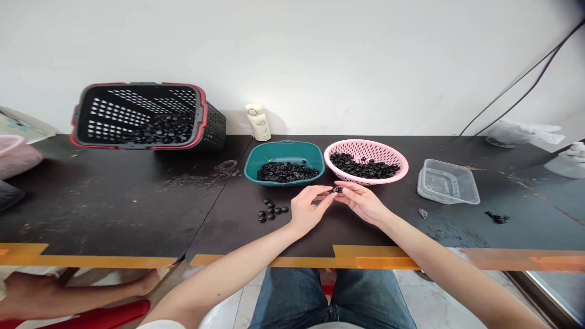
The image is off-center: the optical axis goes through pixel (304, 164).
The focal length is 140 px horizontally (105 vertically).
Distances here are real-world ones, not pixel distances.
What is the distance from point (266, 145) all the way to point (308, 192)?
0.290 meters

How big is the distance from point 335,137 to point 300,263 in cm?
59.0

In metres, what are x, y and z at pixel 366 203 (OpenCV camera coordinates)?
(0.124, 0.104, 0.289)

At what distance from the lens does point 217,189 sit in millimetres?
428

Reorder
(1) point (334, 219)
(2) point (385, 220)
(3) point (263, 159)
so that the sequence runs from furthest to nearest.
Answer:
(3) point (263, 159)
(1) point (334, 219)
(2) point (385, 220)

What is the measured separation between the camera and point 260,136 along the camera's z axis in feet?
1.970

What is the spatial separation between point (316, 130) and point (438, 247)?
609 millimetres

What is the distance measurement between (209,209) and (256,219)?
5.14 inches

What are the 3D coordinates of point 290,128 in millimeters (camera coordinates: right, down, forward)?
(-69, -226, 688)

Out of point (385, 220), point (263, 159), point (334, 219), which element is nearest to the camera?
point (385, 220)

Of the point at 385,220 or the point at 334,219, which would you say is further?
the point at 334,219

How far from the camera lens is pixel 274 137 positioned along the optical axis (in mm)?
667

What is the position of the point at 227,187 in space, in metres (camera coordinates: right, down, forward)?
(-0.232, 0.092, 0.430)

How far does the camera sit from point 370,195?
313mm

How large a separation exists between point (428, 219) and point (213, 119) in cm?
73.6

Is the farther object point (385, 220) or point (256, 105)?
point (256, 105)

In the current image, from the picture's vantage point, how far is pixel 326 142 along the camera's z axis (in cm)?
67.1

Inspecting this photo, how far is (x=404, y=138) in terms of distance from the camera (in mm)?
711

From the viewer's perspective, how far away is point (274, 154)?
0.503 metres

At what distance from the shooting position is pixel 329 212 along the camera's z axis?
0.394 m

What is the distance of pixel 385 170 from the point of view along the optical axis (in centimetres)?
43.4

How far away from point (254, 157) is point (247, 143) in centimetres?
22.9

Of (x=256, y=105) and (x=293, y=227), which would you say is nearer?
(x=293, y=227)
